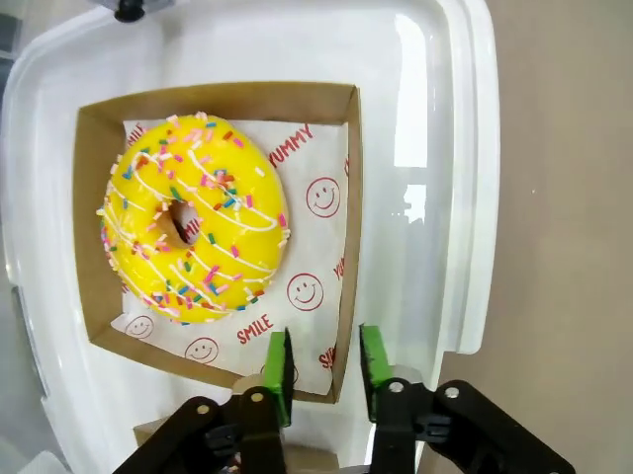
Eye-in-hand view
distance camera the cardboard tray @ [353, 197]
Round it. Write 'n/a' for anything that's not in the picture.
15 cm
